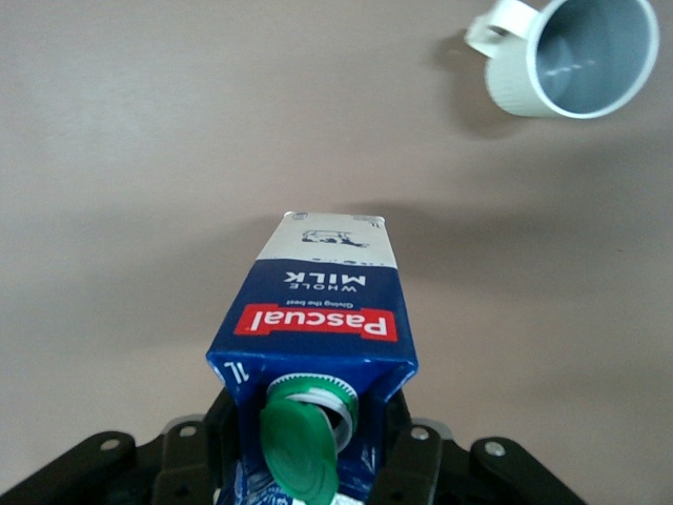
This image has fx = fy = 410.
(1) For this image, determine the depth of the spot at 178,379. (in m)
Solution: 0.460 metres
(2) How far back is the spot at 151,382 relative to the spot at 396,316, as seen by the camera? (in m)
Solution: 0.305 metres
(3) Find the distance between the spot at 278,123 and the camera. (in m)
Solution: 0.374 metres
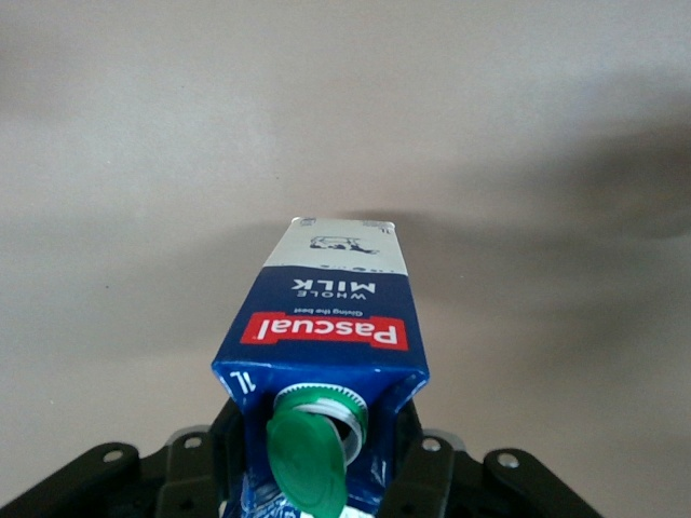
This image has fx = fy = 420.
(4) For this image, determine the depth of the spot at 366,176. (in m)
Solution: 0.389 metres
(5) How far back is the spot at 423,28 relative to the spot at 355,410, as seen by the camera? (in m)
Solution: 0.226 metres
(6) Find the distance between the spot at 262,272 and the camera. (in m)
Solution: 0.196 metres
